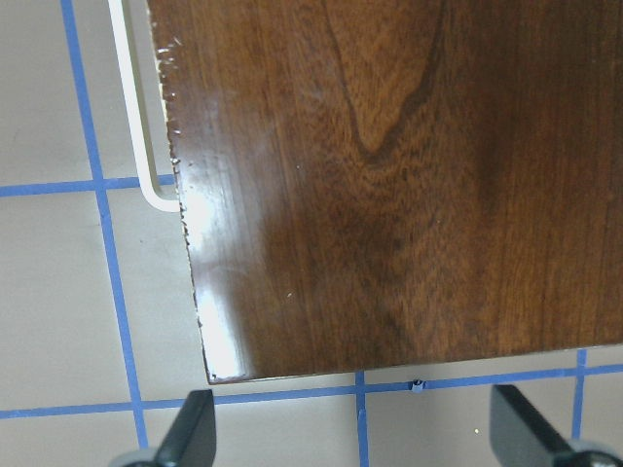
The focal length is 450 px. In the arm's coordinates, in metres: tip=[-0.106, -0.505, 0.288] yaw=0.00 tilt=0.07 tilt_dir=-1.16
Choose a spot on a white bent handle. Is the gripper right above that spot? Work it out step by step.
White bent handle: at (148, 177)
Spot straight below the gripper: (334, 314)
Error right in the picture ≈ -0.115 m
Error up in the picture ≈ 0.073 m
Picture right, in the arm's axes = (cos(yaw), sin(yaw)) = (cos(0.00), sin(0.00)) = (1.000, 0.000)
Picture up, in the arm's axes = (-sin(yaw), cos(yaw)) = (0.000, 1.000)
Move = error right * picture right + error up * picture up = -0.115 * (1.000, 0.000) + 0.073 * (0.000, 1.000) = (-0.115, 0.073) m
New position = tip + move = (-0.106, -0.505) + (-0.115, 0.073) = (-0.221, -0.432) m
Length of the move = sqrt((-0.115)^2 + 0.073^2) = 0.136 m
Lined up (within 0.02 m)? 0.136 >= 0.02, so no
